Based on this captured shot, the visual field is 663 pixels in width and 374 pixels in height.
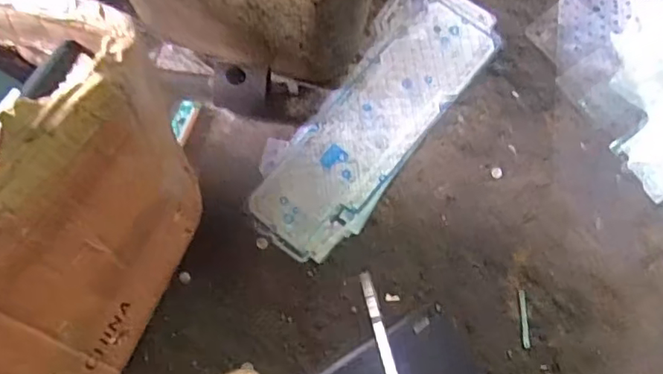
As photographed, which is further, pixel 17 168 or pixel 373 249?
pixel 373 249

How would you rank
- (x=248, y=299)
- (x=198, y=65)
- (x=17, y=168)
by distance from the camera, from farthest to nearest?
(x=198, y=65)
(x=248, y=299)
(x=17, y=168)

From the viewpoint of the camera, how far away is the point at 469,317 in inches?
27.95

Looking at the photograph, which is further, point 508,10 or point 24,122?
point 508,10

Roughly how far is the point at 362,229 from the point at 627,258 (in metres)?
0.352

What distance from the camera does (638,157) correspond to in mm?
796

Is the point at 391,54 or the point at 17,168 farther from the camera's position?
the point at 391,54

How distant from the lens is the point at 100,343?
1.674 ft

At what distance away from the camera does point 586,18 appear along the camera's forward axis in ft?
2.809

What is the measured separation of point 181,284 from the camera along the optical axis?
69.8 centimetres

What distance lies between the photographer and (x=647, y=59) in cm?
83.8

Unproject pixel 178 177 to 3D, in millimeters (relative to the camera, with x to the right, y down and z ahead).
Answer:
(-141, -7, 545)

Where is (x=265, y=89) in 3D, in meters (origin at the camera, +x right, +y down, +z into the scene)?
(-0.083, -0.122, 0.748)

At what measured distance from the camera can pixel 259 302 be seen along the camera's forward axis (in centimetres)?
70.6

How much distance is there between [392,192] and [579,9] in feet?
1.310

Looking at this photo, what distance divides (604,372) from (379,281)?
0.300 metres

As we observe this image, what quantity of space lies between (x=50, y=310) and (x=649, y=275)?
0.695 metres

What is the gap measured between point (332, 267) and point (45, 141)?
16.60 inches

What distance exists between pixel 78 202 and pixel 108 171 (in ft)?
0.097

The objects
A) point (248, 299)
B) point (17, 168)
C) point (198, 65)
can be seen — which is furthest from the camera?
point (198, 65)

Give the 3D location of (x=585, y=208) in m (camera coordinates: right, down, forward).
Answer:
(0.346, 0.030, 0.776)

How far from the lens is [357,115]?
789 millimetres

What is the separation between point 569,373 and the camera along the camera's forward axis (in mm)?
689
